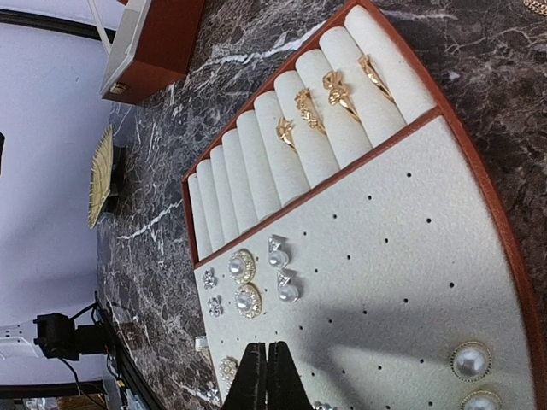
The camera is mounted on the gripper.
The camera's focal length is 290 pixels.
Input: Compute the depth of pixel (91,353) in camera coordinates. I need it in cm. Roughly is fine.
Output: 46
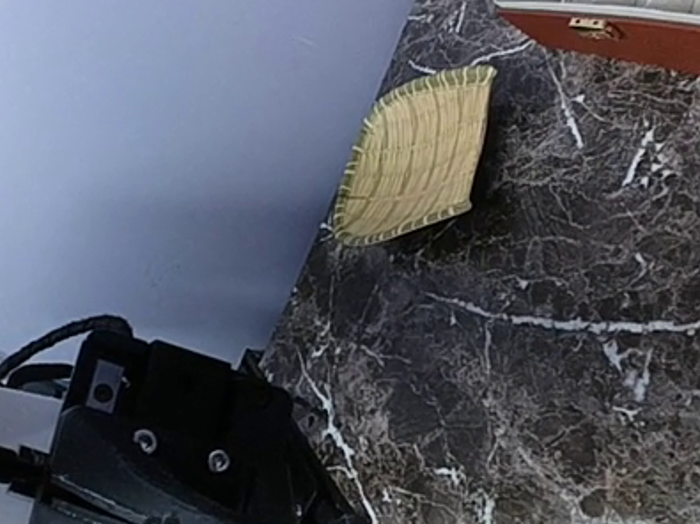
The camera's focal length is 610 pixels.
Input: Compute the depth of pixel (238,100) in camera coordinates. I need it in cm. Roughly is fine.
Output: 70
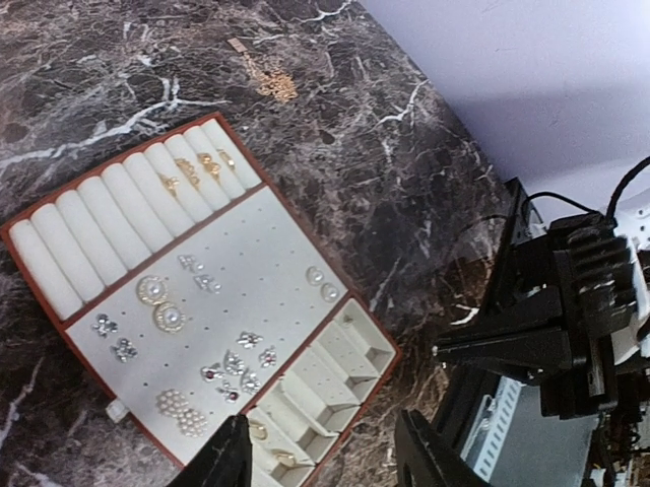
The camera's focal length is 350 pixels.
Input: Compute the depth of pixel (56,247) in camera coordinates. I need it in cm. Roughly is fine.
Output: 14
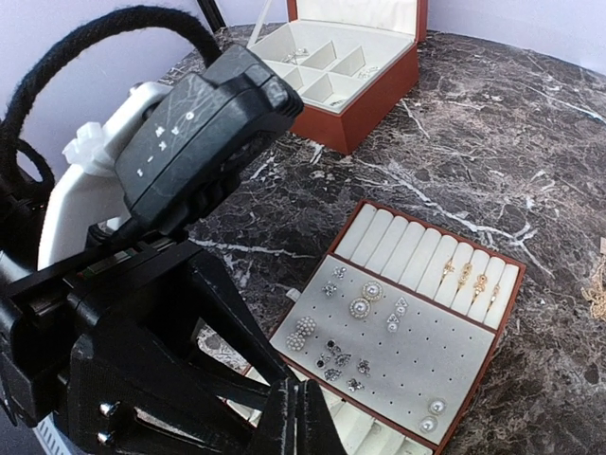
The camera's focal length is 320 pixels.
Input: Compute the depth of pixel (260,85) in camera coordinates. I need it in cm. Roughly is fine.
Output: 7
